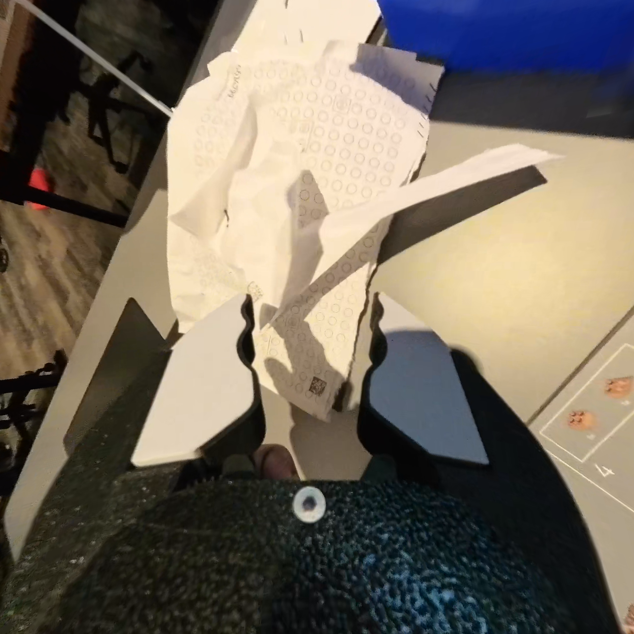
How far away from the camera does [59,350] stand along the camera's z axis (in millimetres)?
2132

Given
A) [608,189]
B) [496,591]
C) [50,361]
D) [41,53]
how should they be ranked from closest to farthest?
[496,591] < [608,189] < [41,53] < [50,361]

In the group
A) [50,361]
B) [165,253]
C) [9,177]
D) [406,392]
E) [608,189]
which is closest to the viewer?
[406,392]

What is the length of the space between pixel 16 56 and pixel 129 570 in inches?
56.50

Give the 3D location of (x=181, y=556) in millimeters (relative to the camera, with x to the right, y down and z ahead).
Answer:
(-21, 38, 42)

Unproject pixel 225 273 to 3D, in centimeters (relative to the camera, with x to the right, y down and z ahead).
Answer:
(-6.6, -3.1, 19.7)

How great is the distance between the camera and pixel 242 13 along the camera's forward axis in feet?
0.78

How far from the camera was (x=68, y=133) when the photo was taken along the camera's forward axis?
216.9 centimetres

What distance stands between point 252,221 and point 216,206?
26 millimetres

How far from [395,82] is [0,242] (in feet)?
14.32

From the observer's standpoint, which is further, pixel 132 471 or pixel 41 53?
pixel 41 53

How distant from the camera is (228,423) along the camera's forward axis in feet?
0.22

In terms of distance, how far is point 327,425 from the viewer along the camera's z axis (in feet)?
0.63

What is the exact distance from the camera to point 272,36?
0.706ft

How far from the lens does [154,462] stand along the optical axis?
59mm

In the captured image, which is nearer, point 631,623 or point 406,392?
point 406,392

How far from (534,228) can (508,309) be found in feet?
0.14

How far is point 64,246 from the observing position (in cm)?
213.4

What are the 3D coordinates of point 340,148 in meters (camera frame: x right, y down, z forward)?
(0.014, -0.098, 0.159)

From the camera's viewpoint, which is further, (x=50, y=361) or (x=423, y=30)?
(x=50, y=361)

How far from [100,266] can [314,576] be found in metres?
2.40

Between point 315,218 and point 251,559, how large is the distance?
0.16 m

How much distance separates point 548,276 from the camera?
14.0cm
